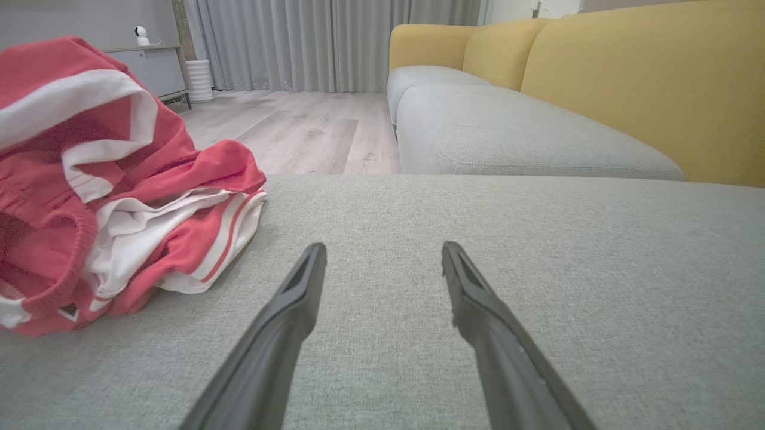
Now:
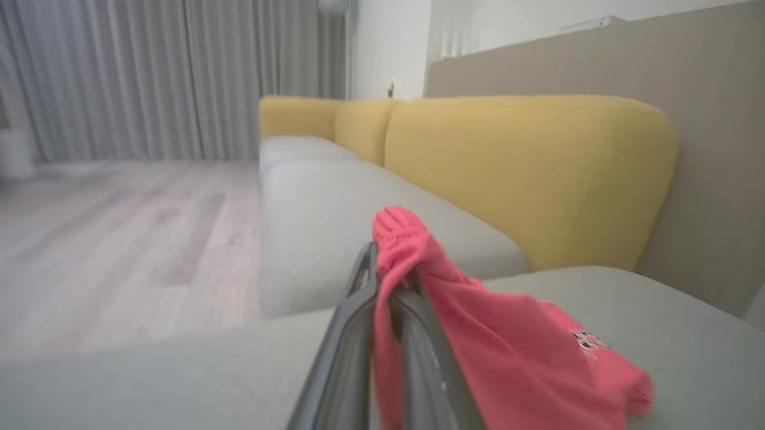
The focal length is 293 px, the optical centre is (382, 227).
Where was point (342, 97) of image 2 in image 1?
[475, 25]
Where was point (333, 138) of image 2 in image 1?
[461, 68]
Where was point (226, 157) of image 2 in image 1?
[354, 91]
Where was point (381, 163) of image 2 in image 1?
[517, 88]
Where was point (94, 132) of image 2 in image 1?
[252, 64]
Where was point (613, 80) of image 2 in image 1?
out of view
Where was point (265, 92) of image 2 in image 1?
[396, 21]
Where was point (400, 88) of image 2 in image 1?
[546, 7]
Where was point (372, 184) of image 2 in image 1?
[513, 102]
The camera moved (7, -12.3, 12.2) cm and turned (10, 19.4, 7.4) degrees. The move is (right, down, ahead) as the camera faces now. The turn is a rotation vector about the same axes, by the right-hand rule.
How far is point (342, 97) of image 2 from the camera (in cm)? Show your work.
Match in image 1: (475, 25)
Lens distortion: small
Corrected for the turn = (475, 25) rotated by (-10, -19.4, -7.4) degrees = (349, 95)
Disparity in x = 349 - 342 = 7 px, too small to triangulate
Depth by eye ~ 340.7 cm
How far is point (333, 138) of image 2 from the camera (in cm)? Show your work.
Match in image 1: (461, 68)
Lens distortion: small
Corrected for the turn = (461, 68) rotated by (-10, -19.4, -7.4) degrees = (342, 130)
Disparity in x = 342 - 333 = 9 px, too small to triangulate
Depth by eye ~ 258.3 cm
